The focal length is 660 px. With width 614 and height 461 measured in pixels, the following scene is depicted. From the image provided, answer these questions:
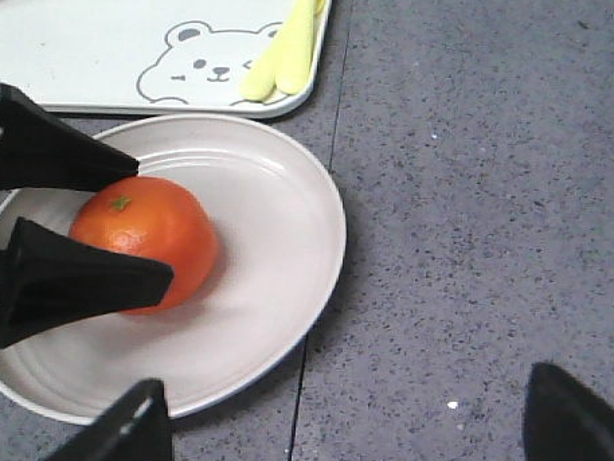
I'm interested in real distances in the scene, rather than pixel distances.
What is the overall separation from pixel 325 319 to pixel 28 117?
171 millimetres

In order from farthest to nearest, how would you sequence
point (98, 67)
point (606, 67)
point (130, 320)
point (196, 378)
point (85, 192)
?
point (98, 67), point (606, 67), point (85, 192), point (130, 320), point (196, 378)

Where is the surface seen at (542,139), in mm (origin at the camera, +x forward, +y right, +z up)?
(402, 145, 56)

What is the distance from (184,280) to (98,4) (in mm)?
318

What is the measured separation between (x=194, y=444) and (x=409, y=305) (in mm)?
124

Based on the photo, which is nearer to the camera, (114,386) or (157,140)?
(114,386)

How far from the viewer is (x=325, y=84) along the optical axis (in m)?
0.46

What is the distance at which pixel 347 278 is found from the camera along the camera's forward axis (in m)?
0.35

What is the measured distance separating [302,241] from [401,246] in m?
0.05

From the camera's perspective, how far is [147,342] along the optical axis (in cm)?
34.4

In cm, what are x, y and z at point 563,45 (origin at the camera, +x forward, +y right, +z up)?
(45.7, 17.9, 12.9)

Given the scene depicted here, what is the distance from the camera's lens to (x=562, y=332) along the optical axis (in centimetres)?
31.8

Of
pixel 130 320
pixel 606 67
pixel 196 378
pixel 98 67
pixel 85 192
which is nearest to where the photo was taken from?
pixel 196 378

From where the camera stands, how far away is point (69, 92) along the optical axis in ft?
1.57

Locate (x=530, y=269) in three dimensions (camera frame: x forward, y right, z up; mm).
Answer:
(343, 117, -20)

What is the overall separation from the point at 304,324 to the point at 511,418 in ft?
0.34

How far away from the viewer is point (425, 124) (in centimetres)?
42.2

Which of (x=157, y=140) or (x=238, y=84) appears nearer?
(x=157, y=140)

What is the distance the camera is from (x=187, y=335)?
341 millimetres

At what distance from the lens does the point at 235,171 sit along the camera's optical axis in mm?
406

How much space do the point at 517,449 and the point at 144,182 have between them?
0.22 m

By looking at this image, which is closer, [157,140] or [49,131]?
[49,131]

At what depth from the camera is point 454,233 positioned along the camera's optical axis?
0.36 metres
